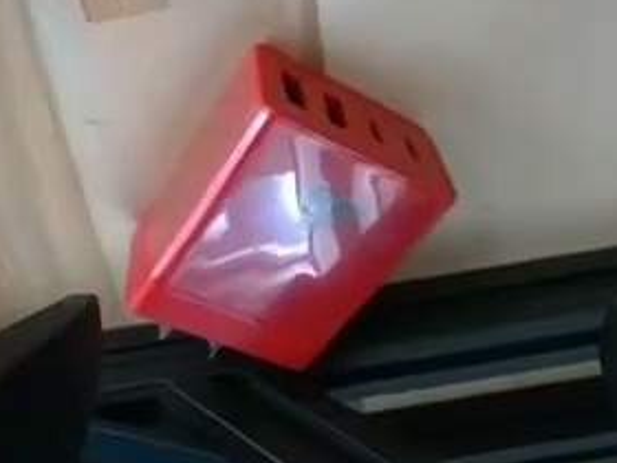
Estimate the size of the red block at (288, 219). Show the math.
Real size: about 5.9 cm
Endpoints: (210, 338), (369, 99)
Apparent size = sqrt((369 - 210)^2 + (338 - 99)^2) = 287 px
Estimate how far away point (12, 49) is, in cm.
13.7
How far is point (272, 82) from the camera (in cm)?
12.9
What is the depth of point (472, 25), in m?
0.14
